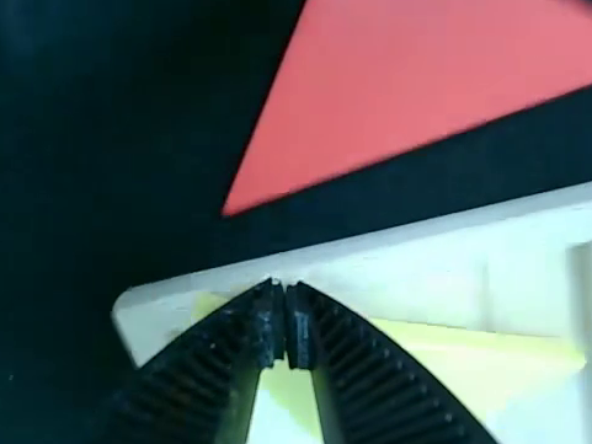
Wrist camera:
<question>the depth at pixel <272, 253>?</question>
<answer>14.0 centimeters.</answer>
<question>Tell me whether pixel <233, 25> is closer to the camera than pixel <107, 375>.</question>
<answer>Yep.</answer>
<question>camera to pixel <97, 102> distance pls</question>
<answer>12.6 centimeters.</answer>
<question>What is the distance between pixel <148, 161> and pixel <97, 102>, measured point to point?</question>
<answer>1.6 centimeters.</answer>
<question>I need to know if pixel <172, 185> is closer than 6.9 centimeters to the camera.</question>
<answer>Nope.</answer>
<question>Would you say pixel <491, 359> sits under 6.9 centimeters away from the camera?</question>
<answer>Nope.</answer>
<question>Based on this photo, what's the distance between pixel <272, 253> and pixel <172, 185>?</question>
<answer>2.9 centimeters.</answer>
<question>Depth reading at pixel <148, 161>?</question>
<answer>13.1 centimeters.</answer>
